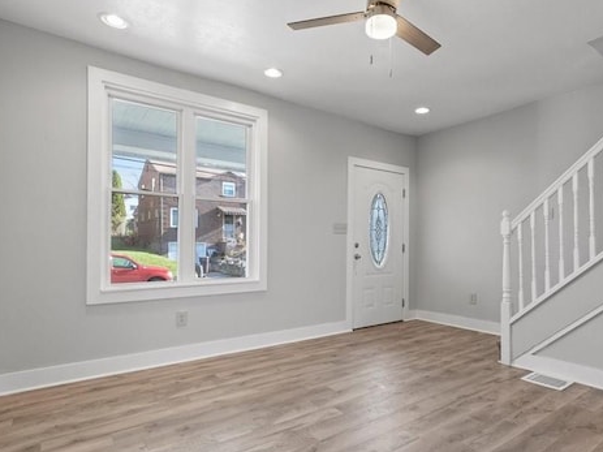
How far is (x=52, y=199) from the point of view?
326 cm

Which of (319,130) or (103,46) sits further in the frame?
(319,130)

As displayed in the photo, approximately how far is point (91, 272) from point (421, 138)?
14.8ft

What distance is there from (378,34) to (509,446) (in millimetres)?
2411

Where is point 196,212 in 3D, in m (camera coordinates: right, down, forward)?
(-1.01, -0.12, 3.93)

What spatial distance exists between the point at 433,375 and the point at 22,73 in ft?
13.1

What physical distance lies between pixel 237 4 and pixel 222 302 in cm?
261

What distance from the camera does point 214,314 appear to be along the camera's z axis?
3922 millimetres

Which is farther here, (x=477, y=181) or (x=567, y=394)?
(x=477, y=181)

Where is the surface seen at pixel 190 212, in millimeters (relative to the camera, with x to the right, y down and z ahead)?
(-1048, -119, 3883)

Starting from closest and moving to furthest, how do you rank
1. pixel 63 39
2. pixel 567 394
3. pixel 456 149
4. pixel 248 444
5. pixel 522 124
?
pixel 248 444 → pixel 567 394 → pixel 63 39 → pixel 522 124 → pixel 456 149

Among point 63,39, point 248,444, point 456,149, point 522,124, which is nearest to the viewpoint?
point 248,444

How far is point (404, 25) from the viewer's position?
225cm

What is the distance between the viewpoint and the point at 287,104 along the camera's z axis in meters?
4.50

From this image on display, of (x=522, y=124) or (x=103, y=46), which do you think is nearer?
(x=103, y=46)

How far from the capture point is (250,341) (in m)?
4.08

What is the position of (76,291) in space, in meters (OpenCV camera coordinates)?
(-1.78, 0.53, 3.30)

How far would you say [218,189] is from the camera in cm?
411

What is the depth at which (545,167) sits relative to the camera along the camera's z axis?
4129 millimetres

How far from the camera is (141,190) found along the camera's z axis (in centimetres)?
369

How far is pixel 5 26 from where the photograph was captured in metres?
3.18

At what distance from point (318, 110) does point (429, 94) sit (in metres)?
1.32

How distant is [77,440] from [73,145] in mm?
2217
